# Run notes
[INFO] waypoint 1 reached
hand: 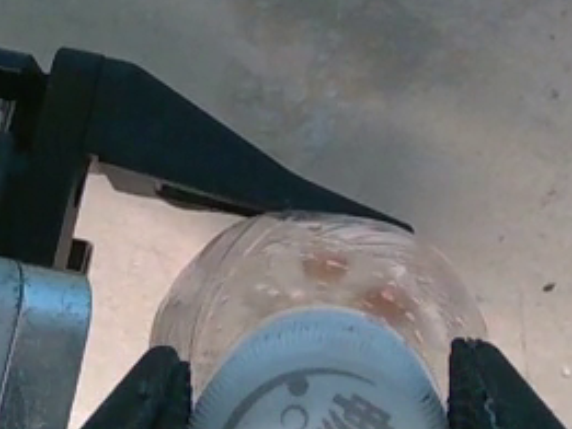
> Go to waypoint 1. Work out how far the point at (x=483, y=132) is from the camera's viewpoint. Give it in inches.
14.0 in
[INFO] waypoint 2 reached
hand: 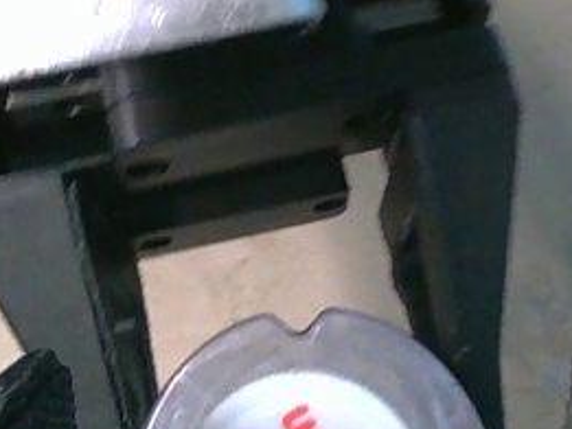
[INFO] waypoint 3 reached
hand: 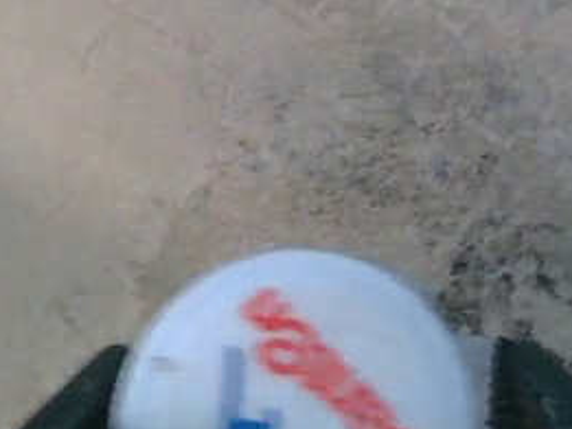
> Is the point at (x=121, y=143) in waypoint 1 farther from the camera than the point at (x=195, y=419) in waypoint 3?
Yep
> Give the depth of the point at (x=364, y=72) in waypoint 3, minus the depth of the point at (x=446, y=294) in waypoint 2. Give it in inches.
6.2 in
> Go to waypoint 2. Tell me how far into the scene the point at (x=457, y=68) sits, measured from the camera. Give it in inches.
5.7 in
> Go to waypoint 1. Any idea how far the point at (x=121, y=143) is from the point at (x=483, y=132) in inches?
8.6 in
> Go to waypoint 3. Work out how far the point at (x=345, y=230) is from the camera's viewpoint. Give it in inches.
11.0 in
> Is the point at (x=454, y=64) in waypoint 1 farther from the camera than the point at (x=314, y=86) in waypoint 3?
Yep
